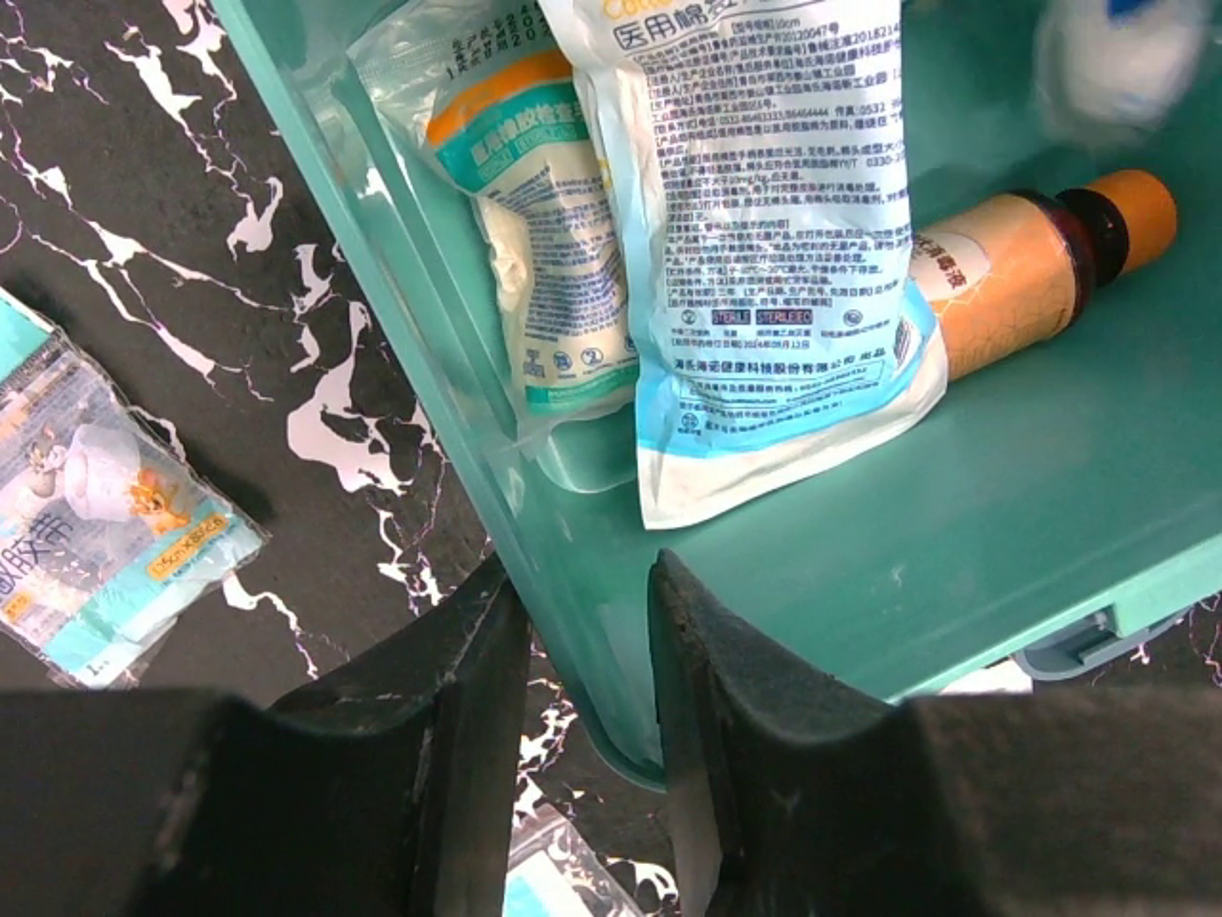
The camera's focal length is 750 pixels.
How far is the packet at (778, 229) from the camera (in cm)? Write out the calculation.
Physical span ~ 5.8 cm
Edge pixels: (627, 260), (908, 204)
Span in pixels = sqrt((908 - 627)**2 + (260 - 204)**2) = 287 px
Depth = focal length * physical span / span in pixels = 750 * 5.8 / 287 = 15.2 cm
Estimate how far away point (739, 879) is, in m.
0.06
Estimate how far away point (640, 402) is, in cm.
18.5
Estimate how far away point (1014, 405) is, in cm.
19.8
